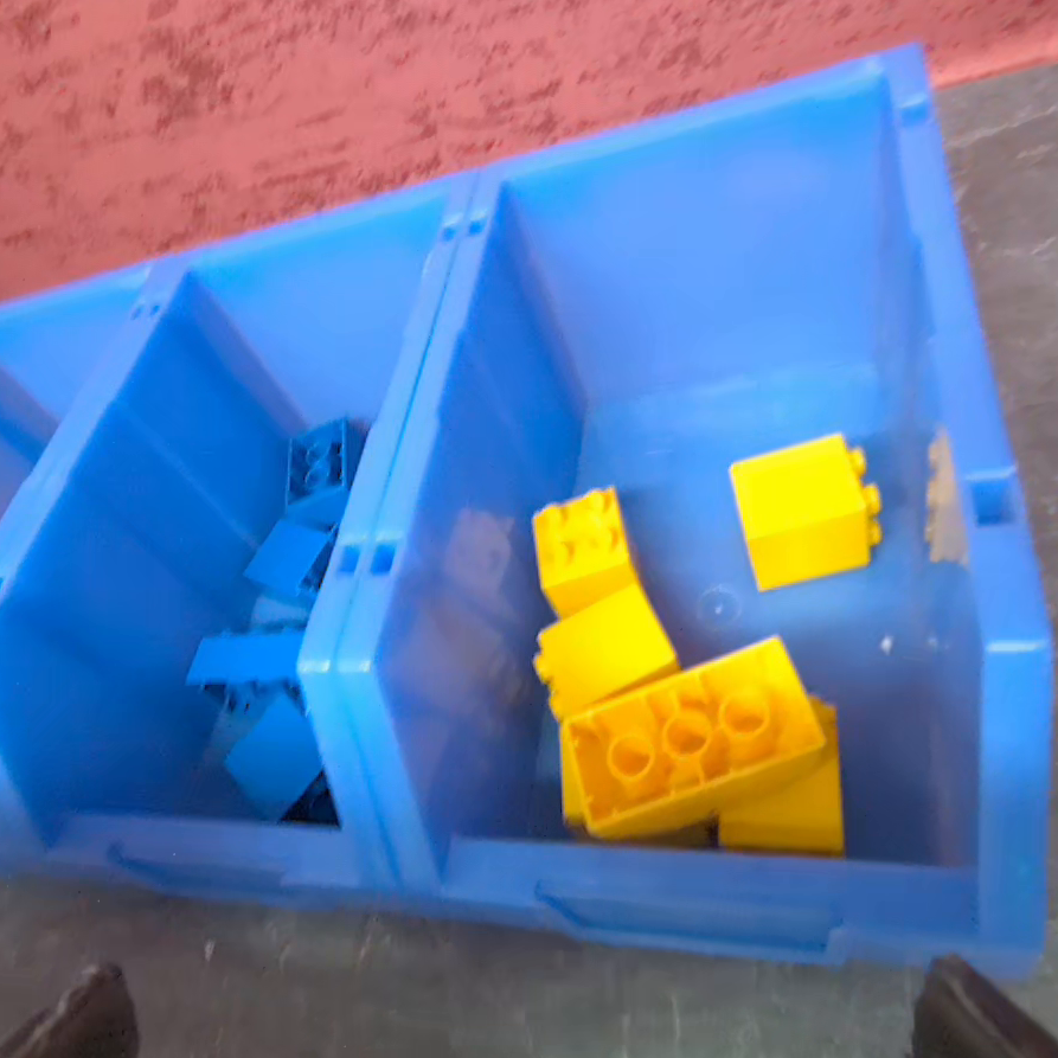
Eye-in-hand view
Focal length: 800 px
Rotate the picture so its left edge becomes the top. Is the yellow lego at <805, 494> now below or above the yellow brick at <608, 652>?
Below
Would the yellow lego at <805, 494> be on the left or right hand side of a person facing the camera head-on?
Left
